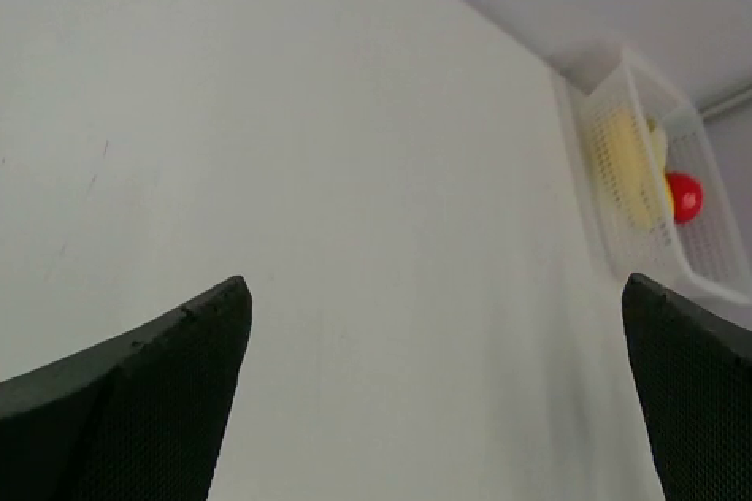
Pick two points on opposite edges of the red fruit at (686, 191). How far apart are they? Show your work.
Actual size ≈ 6.8 cm
Edge pixels: (683, 174), (691, 219)
Apparent size = sqrt((691 - 683)^2 + (219 - 174)^2) = 46 px
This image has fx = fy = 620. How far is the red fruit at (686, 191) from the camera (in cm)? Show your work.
Distance = focal length * actual size / apparent size = 620 * 6.8 / 46 = 91.7 cm
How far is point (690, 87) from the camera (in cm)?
100.4
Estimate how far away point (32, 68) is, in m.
0.34
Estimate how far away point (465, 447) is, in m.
0.48
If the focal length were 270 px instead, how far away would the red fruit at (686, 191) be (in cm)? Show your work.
Distance = focal length * actual size / apparent size = 270 * 6.8 / 46 = 39.9 cm
